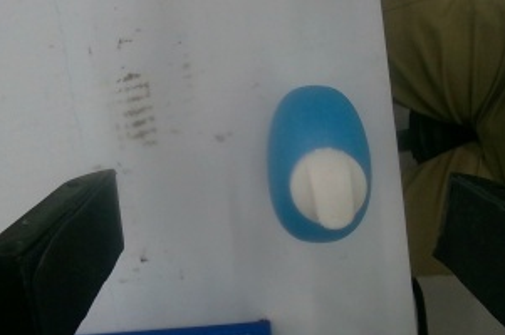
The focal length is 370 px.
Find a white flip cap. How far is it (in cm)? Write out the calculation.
Pixel: (326, 188)
Endpoints: (294, 169), (362, 203)
Size in the image = √((362 - 294)² + (203 - 169)²) = 76 px
Physical size ≈ 3.2 cm
Distance from the camera = focal length · physical size / size in the image = 370 · 3.2 / 76 = 15.6 cm
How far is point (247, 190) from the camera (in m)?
0.35
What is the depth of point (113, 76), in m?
0.35
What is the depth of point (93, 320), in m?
0.37
